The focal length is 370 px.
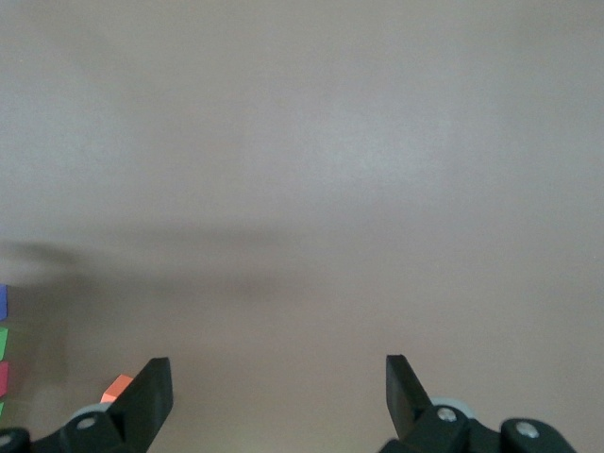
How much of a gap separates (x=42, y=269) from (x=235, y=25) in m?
0.533

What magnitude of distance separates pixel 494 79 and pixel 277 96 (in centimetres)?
35.4

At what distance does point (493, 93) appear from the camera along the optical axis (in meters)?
0.591

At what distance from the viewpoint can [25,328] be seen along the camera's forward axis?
25.75 inches

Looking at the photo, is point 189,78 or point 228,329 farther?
point 228,329

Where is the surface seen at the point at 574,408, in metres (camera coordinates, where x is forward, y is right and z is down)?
(0.663, 0.494, 0.330)

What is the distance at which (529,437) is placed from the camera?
0.093 m

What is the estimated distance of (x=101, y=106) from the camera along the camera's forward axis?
601 mm

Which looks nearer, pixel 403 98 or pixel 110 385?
pixel 403 98

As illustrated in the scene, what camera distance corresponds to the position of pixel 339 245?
628mm

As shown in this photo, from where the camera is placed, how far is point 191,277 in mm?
638

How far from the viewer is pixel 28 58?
0.592m

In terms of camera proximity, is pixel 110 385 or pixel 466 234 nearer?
pixel 466 234

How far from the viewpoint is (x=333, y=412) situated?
670 mm

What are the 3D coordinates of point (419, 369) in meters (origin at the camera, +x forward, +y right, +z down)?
(0.656, 0.208, 0.256)

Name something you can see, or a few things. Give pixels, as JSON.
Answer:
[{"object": "orange cube", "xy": [118, 385]}]

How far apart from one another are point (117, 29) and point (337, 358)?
666mm

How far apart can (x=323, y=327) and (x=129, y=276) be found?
353 millimetres
